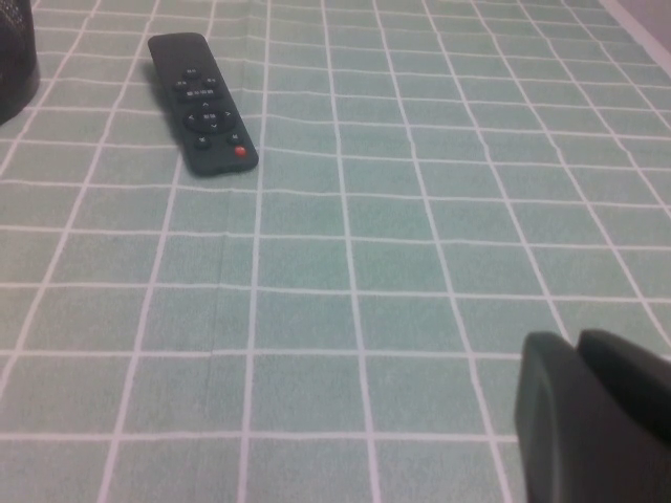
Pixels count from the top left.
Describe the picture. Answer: A black remote control lies on a pale green surface with a light grid pattern, with a dark object partly visible at the left edge and a dark gripper part at the lower right.
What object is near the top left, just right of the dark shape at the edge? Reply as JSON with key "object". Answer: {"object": "remote control"}
Is it the spot at (x=259, y=247) or the black remote at (x=200, y=103) that's farther from the camera? Answer: It's the black remote at (x=200, y=103).
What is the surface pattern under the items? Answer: The items rest on a pale green surface with a grid of whitish lines.
